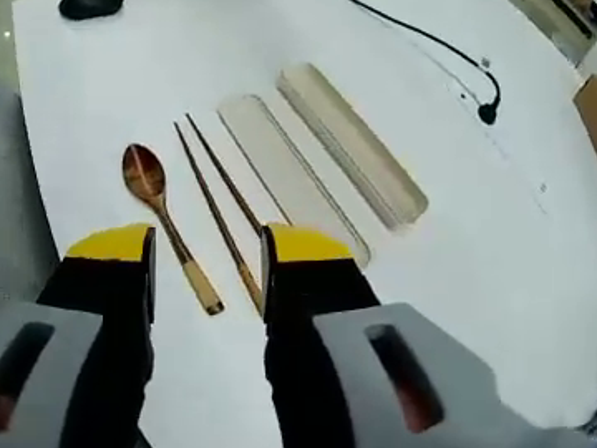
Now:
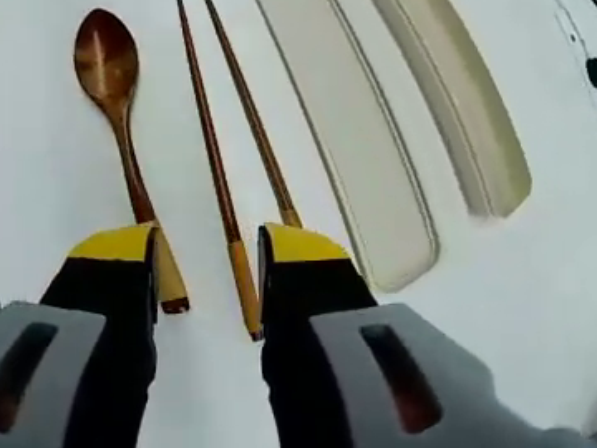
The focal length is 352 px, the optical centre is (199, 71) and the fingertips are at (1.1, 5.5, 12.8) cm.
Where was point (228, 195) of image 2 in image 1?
[231, 239]
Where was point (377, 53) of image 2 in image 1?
[306, 149]
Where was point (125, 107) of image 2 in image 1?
[162, 199]
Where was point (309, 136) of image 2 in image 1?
[272, 203]
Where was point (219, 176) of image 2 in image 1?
[224, 230]
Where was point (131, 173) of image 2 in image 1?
[174, 236]
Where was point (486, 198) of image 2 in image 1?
[394, 216]
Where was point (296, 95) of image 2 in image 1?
[260, 180]
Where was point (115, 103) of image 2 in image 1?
[156, 198]
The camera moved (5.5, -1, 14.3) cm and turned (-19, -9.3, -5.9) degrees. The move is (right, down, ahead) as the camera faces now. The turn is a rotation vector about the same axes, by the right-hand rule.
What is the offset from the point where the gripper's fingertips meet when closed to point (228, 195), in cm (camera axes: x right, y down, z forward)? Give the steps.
Match in image 1: (231, 239)
Lens distortion: too large to triangulate
Estimated depth: about 18.5 cm
Right of the camera: about 1.6 cm
Down from the camera: about 6.8 cm
From the fingertips = (right, down, depth) - fingertips = (1.6, 6.8, 18.5) - (1.1, 5.5, 12.8) = (0.5, 1.3, 5.7) cm
Between the fingers? no
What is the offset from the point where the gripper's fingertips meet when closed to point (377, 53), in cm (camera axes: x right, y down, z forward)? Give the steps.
Match in image 1: (306, 149)
Lens distortion: too large to triangulate
Estimated depth: about 22.2 cm
Right of the camera: about 12.3 cm
Down from the camera: about -1.2 cm
From the fingertips = (right, down, depth) - fingertips = (12.3, -1.2, 22.2) - (1.1, 5.5, 12.8) = (11.2, -6.7, 9.4) cm
Between the fingers? no
